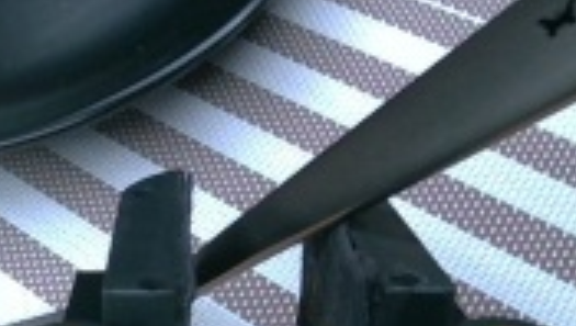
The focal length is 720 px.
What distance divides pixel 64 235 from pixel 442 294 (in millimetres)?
127

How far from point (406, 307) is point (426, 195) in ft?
0.35

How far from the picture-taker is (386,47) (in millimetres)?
199

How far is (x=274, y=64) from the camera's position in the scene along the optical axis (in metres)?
0.20

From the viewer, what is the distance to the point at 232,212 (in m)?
0.18

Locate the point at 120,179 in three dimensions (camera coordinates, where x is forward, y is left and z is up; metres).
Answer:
(0.185, 0.045, -0.004)

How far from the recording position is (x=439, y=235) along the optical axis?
0.17 meters

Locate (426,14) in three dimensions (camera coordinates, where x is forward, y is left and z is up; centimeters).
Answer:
(20.4, -3.7, 4.0)

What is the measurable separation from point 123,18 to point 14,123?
5.0 cm

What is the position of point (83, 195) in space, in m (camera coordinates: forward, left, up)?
(0.183, 0.054, -0.009)

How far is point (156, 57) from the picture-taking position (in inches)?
6.84

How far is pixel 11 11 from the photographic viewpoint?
0.672ft

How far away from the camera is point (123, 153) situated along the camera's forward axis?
7.42 inches

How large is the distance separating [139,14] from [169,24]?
0.01 metres

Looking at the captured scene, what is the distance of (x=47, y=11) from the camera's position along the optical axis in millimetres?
204

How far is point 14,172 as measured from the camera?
0.615ft
